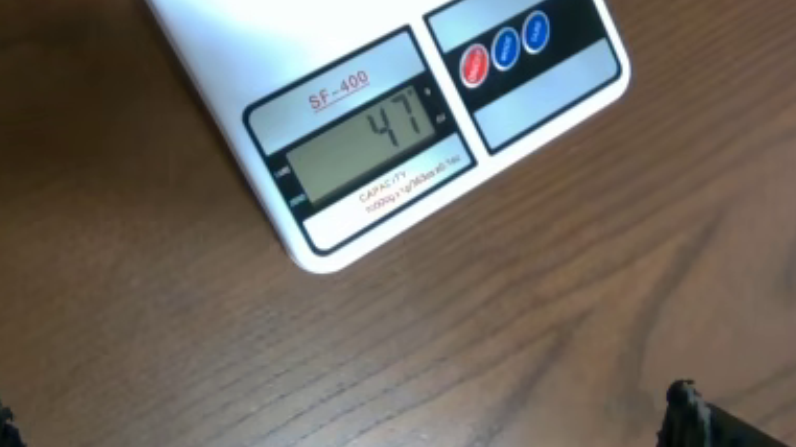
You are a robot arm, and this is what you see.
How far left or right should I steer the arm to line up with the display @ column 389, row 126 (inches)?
right 0.7
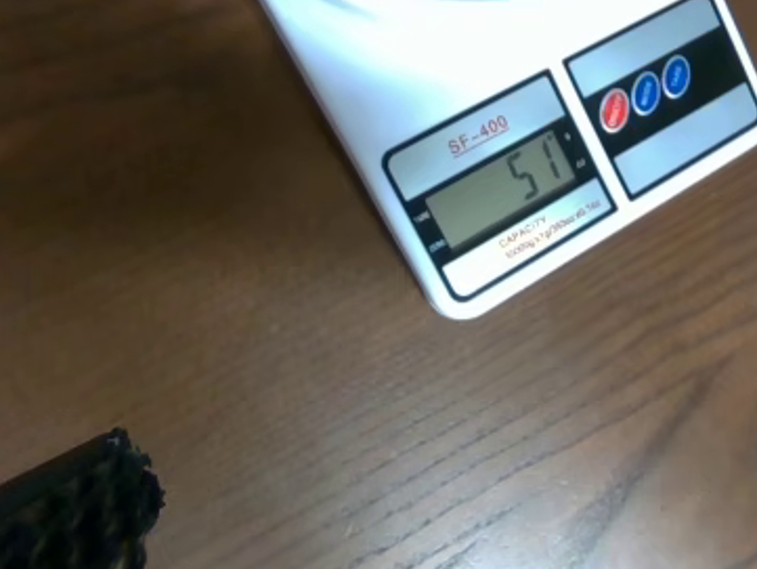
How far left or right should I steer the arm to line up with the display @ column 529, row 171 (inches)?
right 0.7
